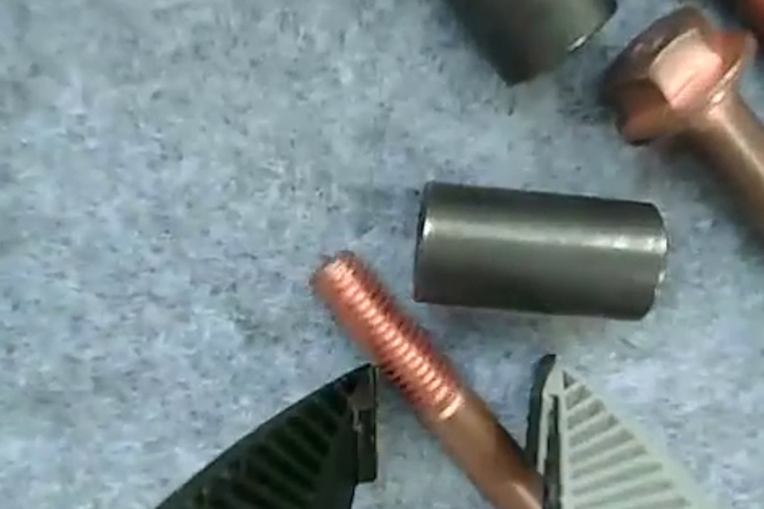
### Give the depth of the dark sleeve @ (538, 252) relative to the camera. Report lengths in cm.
about 9.8 cm

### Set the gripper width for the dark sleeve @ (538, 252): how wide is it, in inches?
about 0.7 in

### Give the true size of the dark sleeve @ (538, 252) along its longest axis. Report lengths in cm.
about 3.3 cm

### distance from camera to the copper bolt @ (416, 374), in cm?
about 10.4 cm

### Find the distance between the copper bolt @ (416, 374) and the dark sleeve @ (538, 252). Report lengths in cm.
about 2.4 cm

